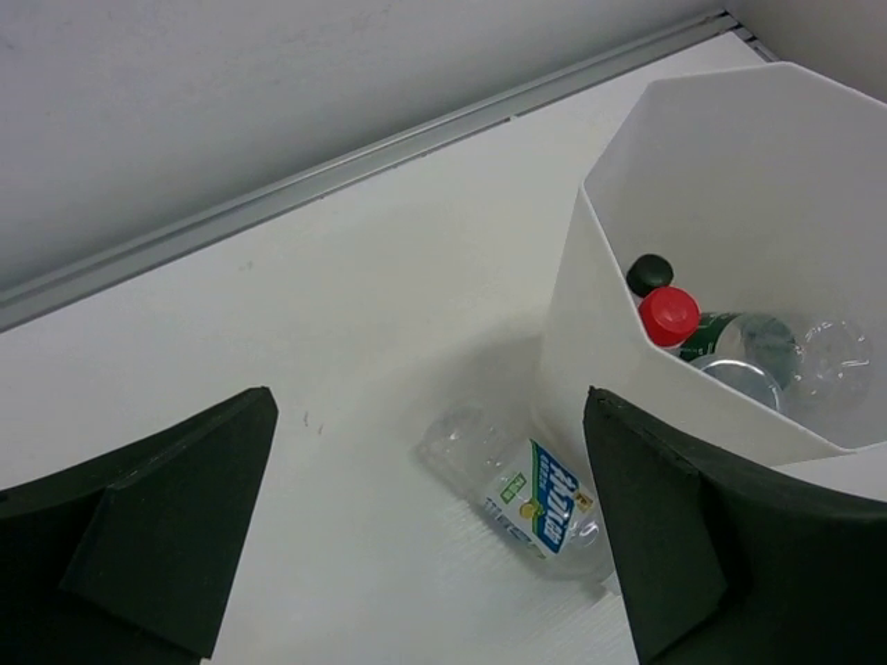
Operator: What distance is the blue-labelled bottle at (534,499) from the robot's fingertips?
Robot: approx 295 mm
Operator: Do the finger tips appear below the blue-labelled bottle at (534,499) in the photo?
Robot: no
